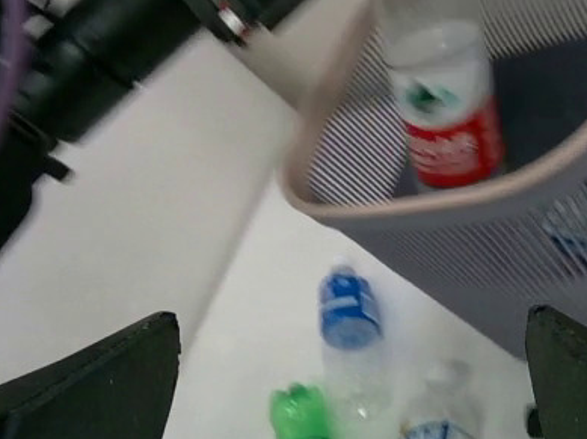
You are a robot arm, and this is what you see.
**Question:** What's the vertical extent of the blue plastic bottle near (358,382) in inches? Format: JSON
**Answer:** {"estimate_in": 2}

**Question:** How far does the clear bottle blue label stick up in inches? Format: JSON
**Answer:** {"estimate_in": 2}

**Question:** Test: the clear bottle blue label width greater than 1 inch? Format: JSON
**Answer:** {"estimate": true}

